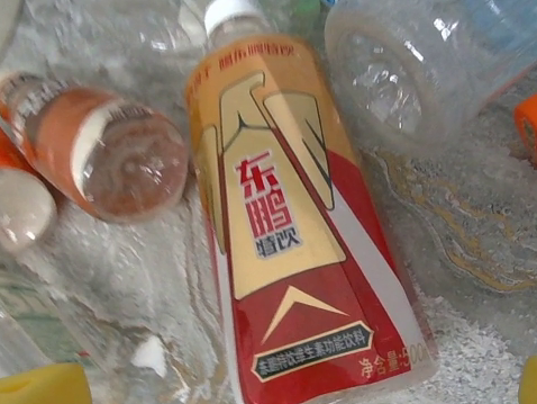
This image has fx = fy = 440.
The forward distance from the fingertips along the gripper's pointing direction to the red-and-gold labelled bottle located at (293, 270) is 0.047 metres.
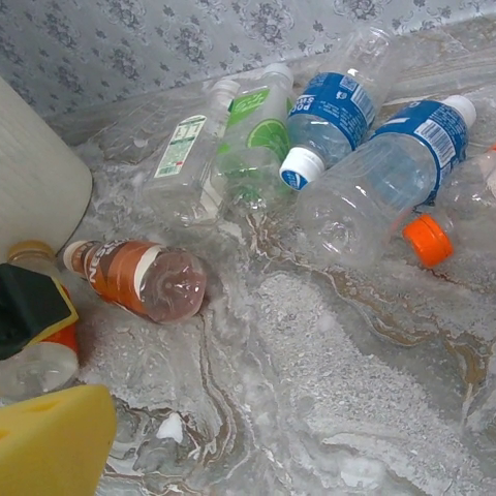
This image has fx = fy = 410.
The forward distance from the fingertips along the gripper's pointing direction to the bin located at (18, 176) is 0.306 metres.
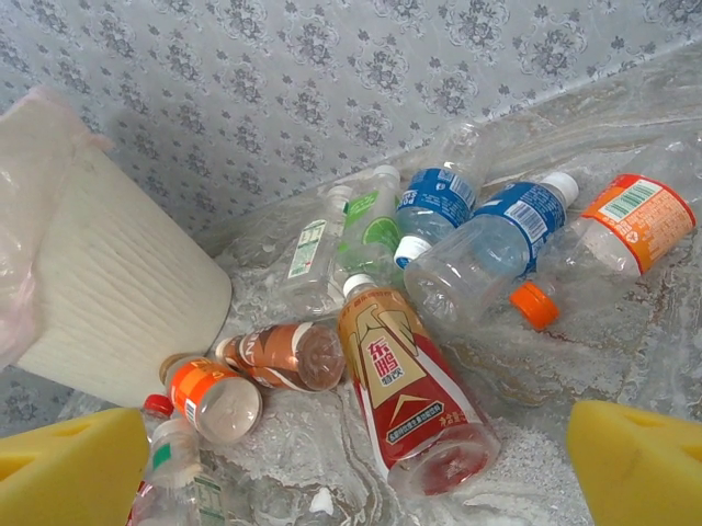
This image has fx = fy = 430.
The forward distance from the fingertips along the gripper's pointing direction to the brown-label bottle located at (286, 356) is 0.207 metres.
